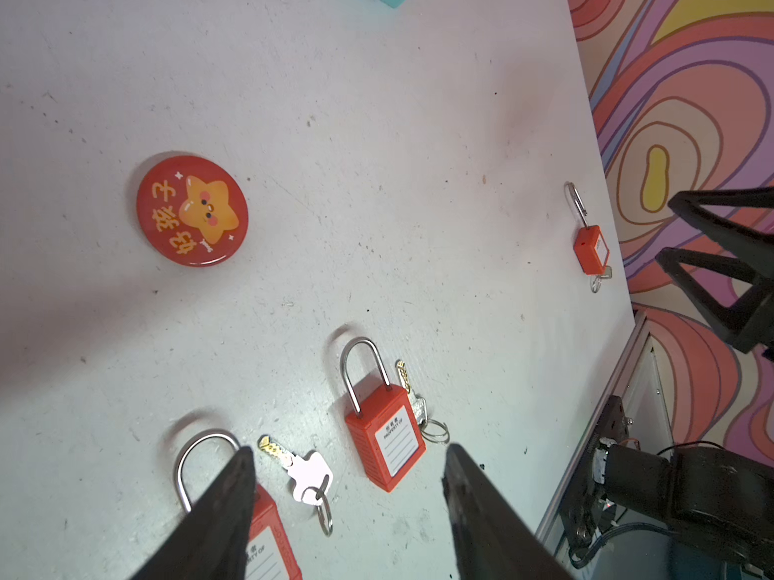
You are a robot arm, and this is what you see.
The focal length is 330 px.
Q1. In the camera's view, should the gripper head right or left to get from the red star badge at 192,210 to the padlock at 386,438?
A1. right

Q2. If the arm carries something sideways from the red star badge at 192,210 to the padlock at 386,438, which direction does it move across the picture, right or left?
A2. right

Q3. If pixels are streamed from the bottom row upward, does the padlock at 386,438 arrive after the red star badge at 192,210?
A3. no

